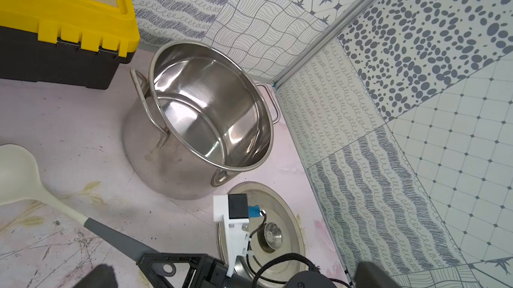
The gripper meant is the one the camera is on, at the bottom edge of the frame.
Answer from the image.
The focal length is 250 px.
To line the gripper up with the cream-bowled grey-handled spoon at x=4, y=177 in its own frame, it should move 12.6 inches left and 4.7 inches down.
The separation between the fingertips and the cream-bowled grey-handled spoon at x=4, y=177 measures 16.2 inches.
